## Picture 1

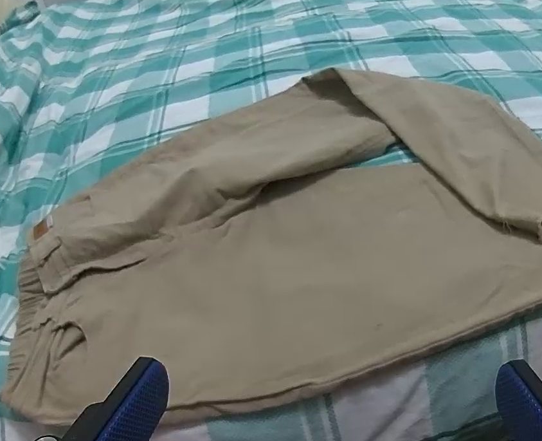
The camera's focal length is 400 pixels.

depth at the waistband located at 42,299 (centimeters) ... 39
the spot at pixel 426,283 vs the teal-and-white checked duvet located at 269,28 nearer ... spot at pixel 426,283
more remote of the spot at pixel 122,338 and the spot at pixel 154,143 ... spot at pixel 154,143
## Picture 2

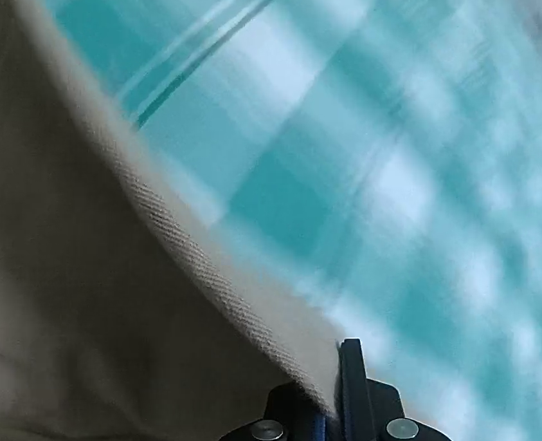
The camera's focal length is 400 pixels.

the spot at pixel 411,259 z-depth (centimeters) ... 34
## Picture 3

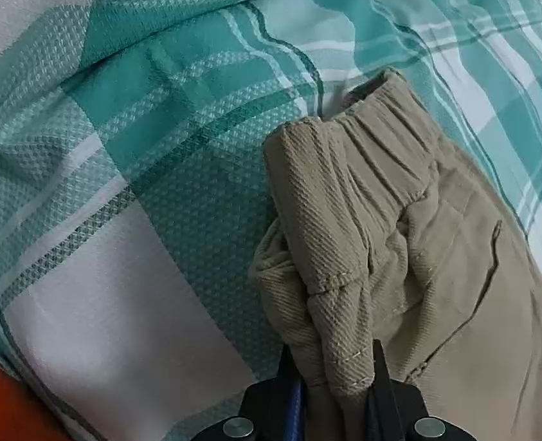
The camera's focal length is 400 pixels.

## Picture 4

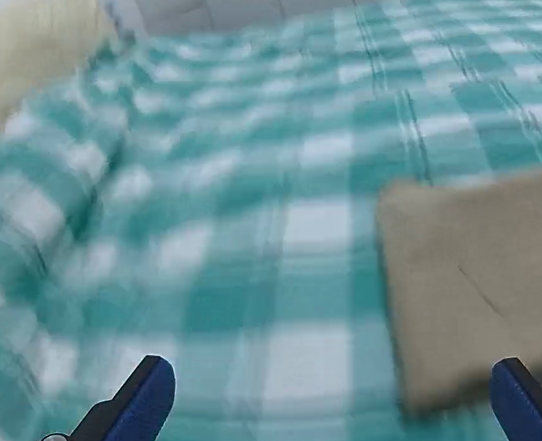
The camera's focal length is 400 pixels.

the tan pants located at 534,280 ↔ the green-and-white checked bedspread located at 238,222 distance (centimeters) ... 34
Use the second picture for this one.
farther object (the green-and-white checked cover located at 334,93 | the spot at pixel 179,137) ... green-and-white checked cover located at 334,93
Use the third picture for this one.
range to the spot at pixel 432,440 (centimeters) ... 7
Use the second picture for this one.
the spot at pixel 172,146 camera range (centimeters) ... 23
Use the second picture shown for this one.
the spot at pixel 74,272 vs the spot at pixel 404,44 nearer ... spot at pixel 74,272
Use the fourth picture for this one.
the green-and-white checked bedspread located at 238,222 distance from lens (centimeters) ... 49
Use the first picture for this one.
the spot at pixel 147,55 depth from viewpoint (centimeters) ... 86
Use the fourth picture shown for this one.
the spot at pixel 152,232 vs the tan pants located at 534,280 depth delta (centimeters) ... 29
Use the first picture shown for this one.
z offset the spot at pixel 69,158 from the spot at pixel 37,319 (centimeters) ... 28
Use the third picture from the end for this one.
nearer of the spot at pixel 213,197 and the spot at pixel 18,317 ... spot at pixel 18,317
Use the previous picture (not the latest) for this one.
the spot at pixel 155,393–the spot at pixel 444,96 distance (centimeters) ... 27
